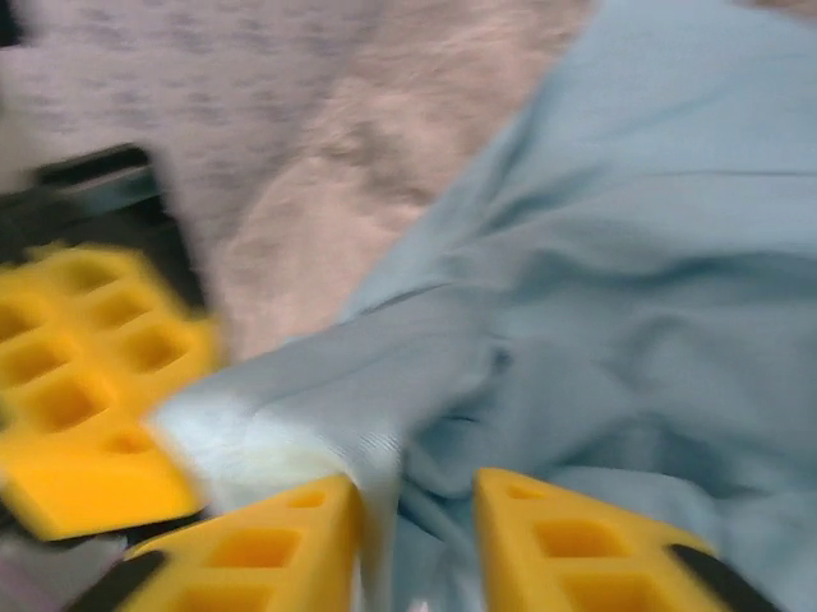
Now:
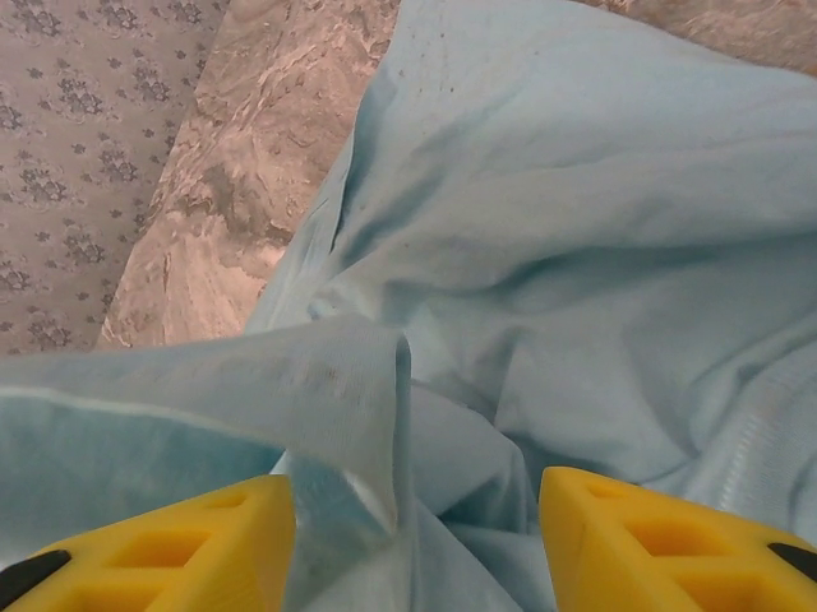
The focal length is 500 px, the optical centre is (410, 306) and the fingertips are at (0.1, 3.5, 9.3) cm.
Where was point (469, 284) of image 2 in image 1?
[624, 269]
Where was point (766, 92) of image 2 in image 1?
out of view
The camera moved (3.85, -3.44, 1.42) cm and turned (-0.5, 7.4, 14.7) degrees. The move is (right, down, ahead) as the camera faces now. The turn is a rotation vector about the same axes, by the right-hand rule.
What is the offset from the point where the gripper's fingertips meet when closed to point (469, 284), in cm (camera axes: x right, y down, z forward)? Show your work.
Match in image 1: (624, 269)
Lens distortion: small
With the camera's turn undone = (624, 269) rotated by (0.5, -7.4, -14.7) degrees = (536, 223)
Parallax in x = 536 - 469 = 67 px
Pixels from centre = 536 - 410 = 126 px
Depth = (focal length · move right - pixels from centre · move ahead) / parallax = (500 · 3.85 - 126 · 1.42) / 67 = (1925 - 178.92) / 67 = 1746.08 / 67 = 26.1 cm
Right of the camera = (x - centre x) · depth / focal length = (469 - 410) · 26.1 / 500 = 3.1 cm
Down from the camera = (y - centre y) · depth / focal length = (284 - 306) · 26.1 / 500 = -1.1 cm
Offset = (right, down, depth) - fingertips = (3.1, -1.1, 26.1) - (0.1, 3.5, 9.3) = (3.0, -4.6, 16.8) cm
Is that point where the fingertips would close? no
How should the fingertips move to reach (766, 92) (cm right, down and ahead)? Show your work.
Match in image 1: out of view, so can't triangulate
Depth ≈ 20.7 cm
Right of the camera ≈ 14.9 cm
Down from the camera ≈ -9.0 cm
Offset = (right, down, depth) - fingertips = (14.9, -9.0, 20.7) - (0.1, 3.5, 9.3) = (14.8, -12.5, 11.4) cm
Is that point where the fingertips would close? no
